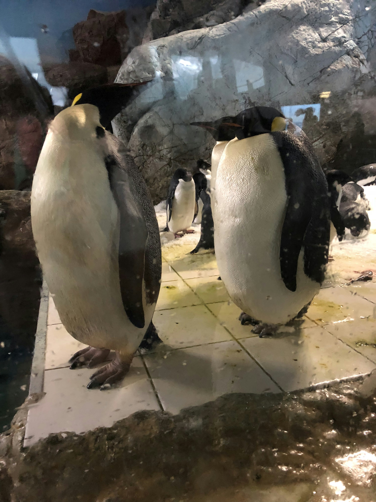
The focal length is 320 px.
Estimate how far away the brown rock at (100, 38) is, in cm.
72.3
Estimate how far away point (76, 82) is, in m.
0.70
